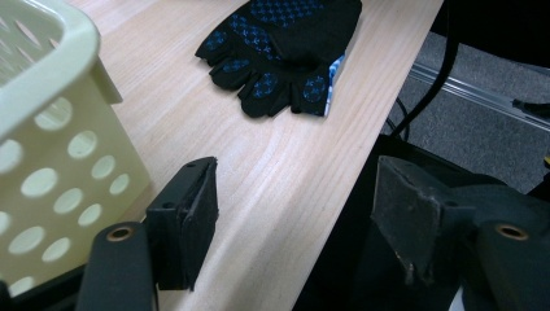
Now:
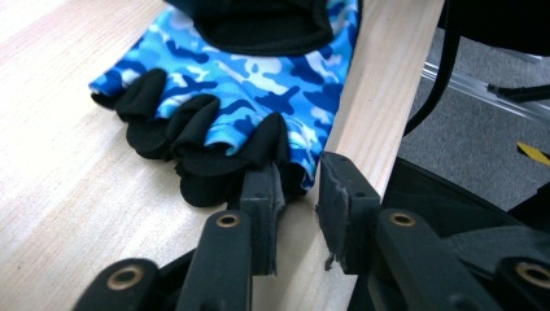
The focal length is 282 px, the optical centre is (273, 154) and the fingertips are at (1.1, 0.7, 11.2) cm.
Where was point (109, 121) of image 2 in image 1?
[200, 65]
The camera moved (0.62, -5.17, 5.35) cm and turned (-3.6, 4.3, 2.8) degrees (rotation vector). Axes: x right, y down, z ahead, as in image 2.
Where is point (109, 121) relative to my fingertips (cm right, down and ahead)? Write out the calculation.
Same point in image 1: (200, 65)
Lens distortion: small
Corrected for the turn = (200, 65) rotated by (3.6, -4.3, -2.8) degrees = (170, 47)
Shift in y = 47 - 121 = -74 px
Pixels from centre = 47 - 154 = -107 px
Depth = (focal length · move down - pixels from centre · move ahead) / shift = (282 · (-5.17) - (-107) · 5.35) / (-74) = (-1457.94 - (-572.45)) / (-74) = -885.49 / (-74) = 12.0 cm
Right of the camera ≈ -7.1 cm
Down from the camera ≈ -1.5 cm
Offset = (right, down, depth) - fingertips = (-7.1, -1.5, 12.0) - (1.1, 0.7, 11.2) = (-8.2, -2.2, 0.8) cm
Is that point where the fingertips would close? no
